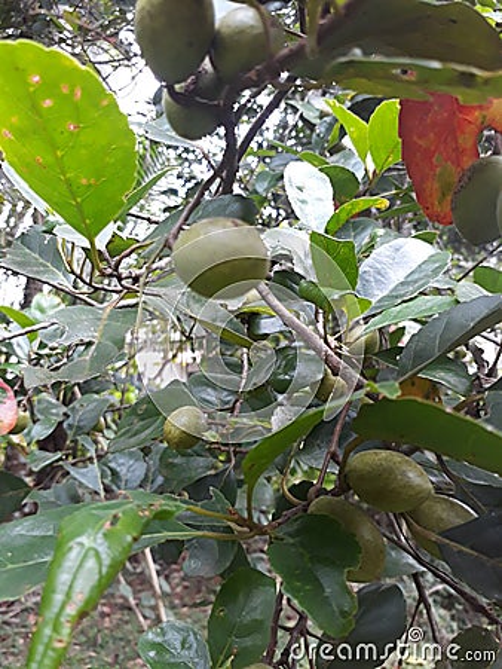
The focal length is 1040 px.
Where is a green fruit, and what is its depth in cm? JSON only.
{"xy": [220, 257], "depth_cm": 34.2}
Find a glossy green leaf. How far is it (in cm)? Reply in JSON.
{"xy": [318, 570], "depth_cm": 36.1}
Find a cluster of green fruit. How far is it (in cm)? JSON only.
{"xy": [392, 497], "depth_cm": 36.4}
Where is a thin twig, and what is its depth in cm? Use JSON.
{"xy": [311, 339], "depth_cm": 36.9}
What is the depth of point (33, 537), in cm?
36.3
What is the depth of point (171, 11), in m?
0.302
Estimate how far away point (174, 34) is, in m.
0.303
